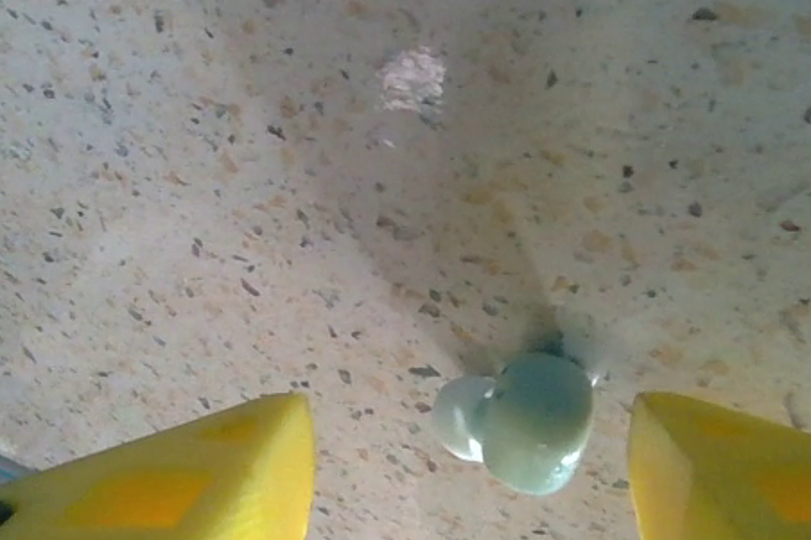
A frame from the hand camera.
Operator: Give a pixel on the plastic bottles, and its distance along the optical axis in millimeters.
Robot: I'd need a view that shows the plastic bottles, and this one doesn't.
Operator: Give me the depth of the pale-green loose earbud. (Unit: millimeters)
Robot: It's 92mm away.
